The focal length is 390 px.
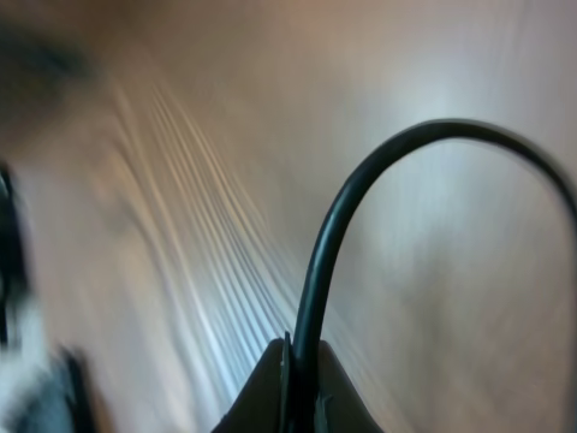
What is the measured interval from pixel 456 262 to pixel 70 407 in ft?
1.092

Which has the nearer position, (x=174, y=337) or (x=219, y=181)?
(x=174, y=337)

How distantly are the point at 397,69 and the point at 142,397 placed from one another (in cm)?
32.3

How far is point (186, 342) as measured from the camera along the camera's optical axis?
0.311 m

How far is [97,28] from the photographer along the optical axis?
56.9cm

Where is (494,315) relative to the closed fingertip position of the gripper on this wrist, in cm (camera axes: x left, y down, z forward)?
(-10.1, 1.6, 9.8)

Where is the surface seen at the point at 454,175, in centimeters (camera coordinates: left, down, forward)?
(-9.8, -2.4, 22.5)

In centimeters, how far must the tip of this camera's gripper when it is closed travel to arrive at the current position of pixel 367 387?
14.5

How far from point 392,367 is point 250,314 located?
0.110 meters

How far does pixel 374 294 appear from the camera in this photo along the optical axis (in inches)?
9.16

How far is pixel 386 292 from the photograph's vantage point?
22.9 cm

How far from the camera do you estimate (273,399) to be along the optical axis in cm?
6.4

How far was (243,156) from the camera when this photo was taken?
33.6cm

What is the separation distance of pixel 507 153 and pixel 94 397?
0.386 meters

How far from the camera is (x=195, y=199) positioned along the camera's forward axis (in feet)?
1.172

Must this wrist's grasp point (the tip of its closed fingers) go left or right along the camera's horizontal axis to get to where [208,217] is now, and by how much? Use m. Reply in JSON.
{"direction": "left", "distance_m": 0.071}

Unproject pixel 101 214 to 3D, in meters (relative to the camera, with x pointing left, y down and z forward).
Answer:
(0.210, -0.002, 0.445)

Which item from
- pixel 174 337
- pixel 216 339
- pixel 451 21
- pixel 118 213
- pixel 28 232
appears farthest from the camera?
pixel 28 232

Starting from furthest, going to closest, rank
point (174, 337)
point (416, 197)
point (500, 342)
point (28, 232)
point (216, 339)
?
1. point (28, 232)
2. point (174, 337)
3. point (216, 339)
4. point (416, 197)
5. point (500, 342)

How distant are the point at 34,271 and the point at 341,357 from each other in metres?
0.445

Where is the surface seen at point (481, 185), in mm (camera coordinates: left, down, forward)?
(-109, -17, 215)

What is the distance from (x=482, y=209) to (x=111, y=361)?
335mm

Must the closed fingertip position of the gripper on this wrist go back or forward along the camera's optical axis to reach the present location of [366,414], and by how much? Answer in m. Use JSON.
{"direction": "back", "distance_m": 0.036}

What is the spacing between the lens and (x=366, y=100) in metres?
0.279

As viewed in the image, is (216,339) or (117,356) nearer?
(216,339)

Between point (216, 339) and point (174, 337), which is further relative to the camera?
point (174, 337)

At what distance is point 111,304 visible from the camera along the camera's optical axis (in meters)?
0.384
